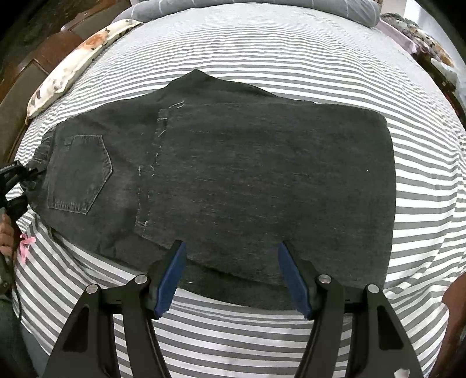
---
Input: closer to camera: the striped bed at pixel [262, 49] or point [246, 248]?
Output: point [246, 248]
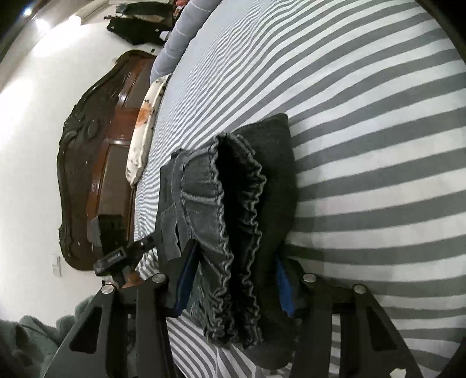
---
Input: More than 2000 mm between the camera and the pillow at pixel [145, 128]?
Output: no
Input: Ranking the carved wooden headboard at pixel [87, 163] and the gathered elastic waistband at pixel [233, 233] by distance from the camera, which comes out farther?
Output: the carved wooden headboard
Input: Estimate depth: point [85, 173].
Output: 1006 mm
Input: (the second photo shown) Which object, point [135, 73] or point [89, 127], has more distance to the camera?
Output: point [135, 73]
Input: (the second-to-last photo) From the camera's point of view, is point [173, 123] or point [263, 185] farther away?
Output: point [173, 123]
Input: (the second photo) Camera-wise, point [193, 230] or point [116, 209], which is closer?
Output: point [193, 230]
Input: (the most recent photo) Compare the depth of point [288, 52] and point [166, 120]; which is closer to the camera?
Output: point [288, 52]
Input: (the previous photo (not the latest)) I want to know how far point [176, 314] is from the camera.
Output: 143 mm
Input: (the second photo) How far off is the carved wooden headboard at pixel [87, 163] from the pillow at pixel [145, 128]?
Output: 729 mm
